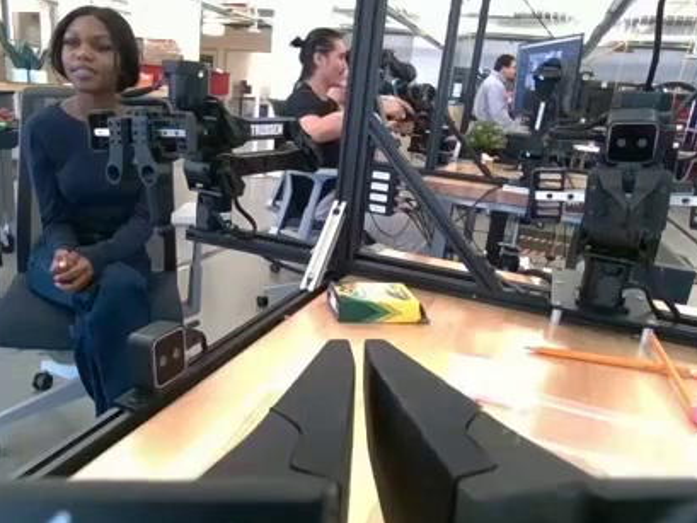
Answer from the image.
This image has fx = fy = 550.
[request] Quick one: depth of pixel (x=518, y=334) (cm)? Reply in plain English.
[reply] Pixel (x=518, y=334) appears at a camera distance of 69 centimeters.
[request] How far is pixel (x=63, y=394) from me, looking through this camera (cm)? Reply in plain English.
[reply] From where the picture was taken, pixel (x=63, y=394) is about 165 centimeters away.
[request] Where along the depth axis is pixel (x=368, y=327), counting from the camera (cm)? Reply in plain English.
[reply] In camera coordinates, pixel (x=368, y=327) has a depth of 67 centimeters.
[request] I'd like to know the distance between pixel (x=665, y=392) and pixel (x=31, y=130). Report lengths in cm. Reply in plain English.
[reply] Measured point to point, pixel (x=665, y=392) and pixel (x=31, y=130) are 142 centimeters apart.
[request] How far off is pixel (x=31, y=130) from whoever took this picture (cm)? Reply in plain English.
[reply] The camera sees pixel (x=31, y=130) at a depth of 133 centimeters.
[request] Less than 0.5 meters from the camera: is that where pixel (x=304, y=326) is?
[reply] nope
